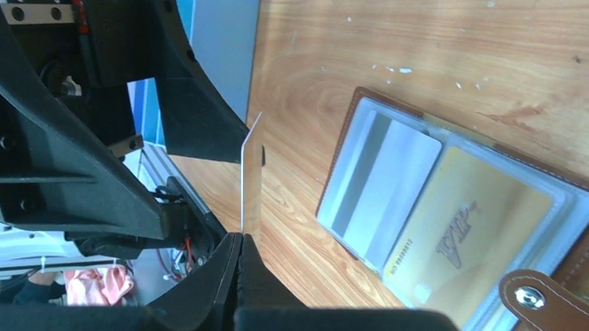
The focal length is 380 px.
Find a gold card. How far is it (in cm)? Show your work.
Location: (478, 214)
Edge pixels: (412, 214), (508, 265)
Size in pixels = sqrt((508 - 412)^2 + (265 - 214)^2) = 109 px
Physical size: about 5.3 cm
Distance = focal length * physical size / size in pixels = 380 * 5.3 / 109 = 18.5 cm
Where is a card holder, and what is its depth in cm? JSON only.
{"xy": [557, 314], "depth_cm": 14.2}
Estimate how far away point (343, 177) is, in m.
0.26
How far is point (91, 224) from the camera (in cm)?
16.5
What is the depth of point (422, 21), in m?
0.22
